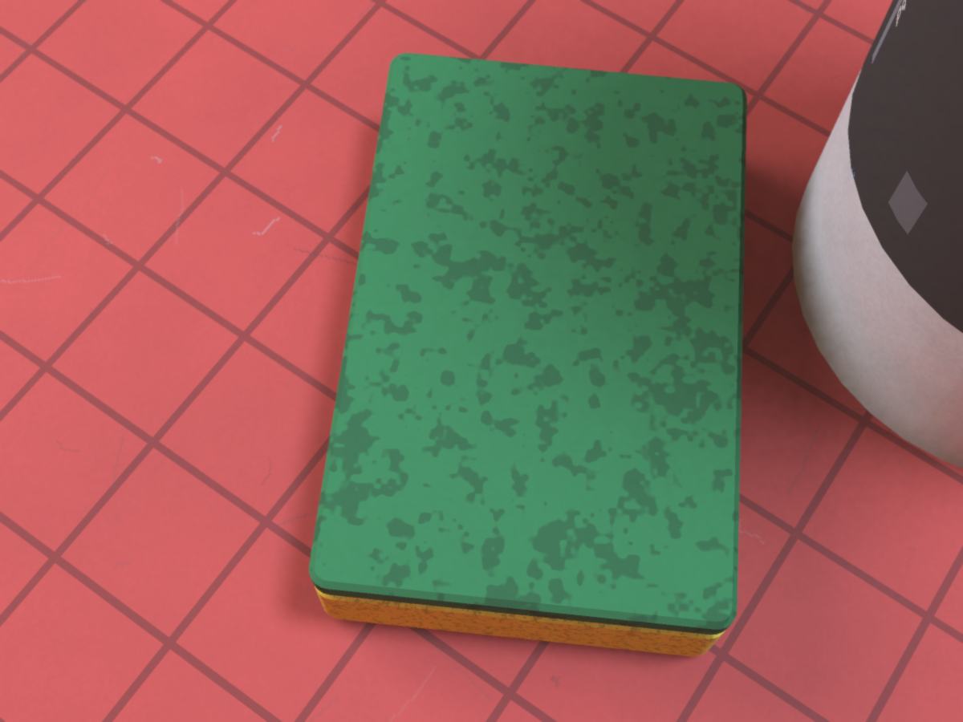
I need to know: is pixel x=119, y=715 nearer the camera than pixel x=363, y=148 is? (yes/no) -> Yes.
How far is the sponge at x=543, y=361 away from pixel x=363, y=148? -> Going straight from the sponge at x=543, y=361 to pixel x=363, y=148 covers 0.072 meters.
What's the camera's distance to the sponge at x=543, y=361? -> Along the camera's viewing axis, the sponge at x=543, y=361 is 0.215 meters out.
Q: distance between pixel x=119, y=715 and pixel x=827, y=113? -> The Euclidean distance from pixel x=119, y=715 to pixel x=827, y=113 measures 0.181 meters.
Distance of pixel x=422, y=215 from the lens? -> The photo places pixel x=422, y=215 at a depth of 0.226 meters.
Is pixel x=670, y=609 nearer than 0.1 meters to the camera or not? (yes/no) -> No.
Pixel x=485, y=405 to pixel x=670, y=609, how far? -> The 3D distance between pixel x=485, y=405 and pixel x=670, y=609 comes to 0.044 meters.
